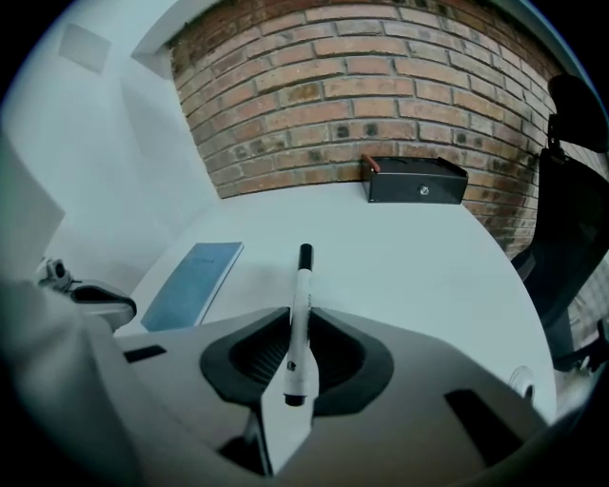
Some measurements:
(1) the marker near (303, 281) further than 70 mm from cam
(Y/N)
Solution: Y
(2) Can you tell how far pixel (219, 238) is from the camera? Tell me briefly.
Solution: Seen from the camera, pixel (219, 238) lies at a depth of 317 mm.
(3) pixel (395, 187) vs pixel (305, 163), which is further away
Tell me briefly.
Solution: In this photo, of pixel (395, 187) and pixel (305, 163), the more distant one is pixel (305, 163).
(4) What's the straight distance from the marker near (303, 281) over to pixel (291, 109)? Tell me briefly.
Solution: Measured point to point, the marker near (303, 281) and pixel (291, 109) are 429 mm apart.
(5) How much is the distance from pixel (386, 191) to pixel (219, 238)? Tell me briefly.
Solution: The direct distance between pixel (386, 191) and pixel (219, 238) works out to 396 mm.
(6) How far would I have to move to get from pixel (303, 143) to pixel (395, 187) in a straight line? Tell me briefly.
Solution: The estimated distance from pixel (395, 187) to pixel (303, 143) is 276 mm.
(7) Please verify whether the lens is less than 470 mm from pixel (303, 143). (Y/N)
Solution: Y
